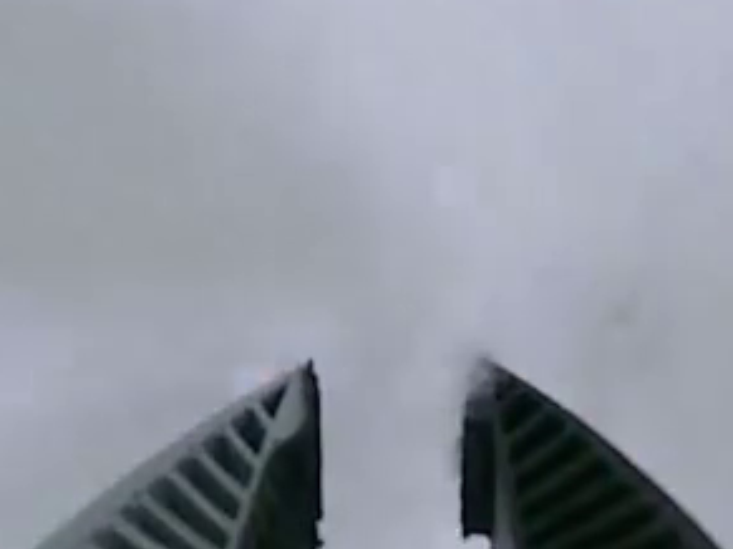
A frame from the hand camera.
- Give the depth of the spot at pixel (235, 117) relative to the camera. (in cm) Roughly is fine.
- Roughly 14 cm.
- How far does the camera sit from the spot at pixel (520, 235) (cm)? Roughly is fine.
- It's 14 cm away.
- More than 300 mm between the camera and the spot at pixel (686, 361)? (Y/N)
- N
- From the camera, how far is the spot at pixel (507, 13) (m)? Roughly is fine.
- Approximately 0.14 m.
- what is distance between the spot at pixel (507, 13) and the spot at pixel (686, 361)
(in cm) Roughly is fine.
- About 5 cm, straight-line.
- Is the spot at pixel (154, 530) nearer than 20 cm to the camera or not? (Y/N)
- Y
